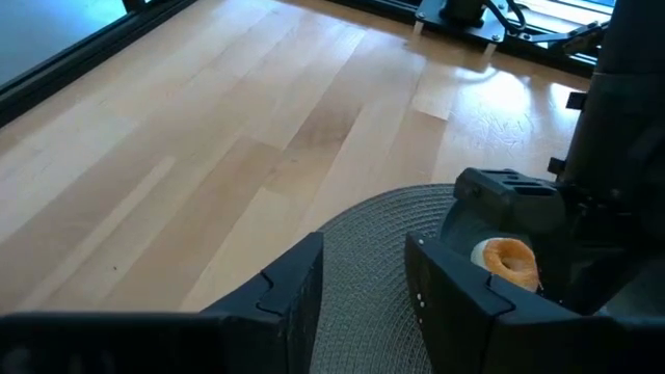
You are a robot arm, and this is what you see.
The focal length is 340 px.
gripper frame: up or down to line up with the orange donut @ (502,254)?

down

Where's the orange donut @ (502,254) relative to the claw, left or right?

right

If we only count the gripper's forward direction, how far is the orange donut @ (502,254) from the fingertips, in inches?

4.8 in

